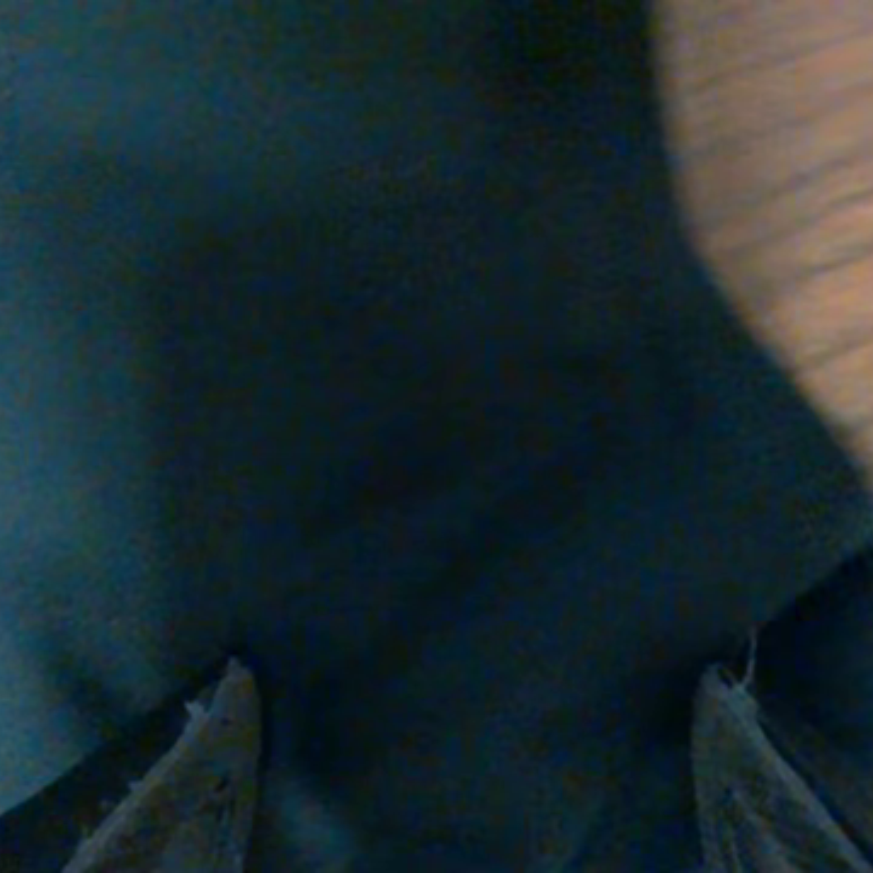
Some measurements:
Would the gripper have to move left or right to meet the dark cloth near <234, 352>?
Left

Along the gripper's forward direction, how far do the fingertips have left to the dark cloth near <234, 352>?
23 mm

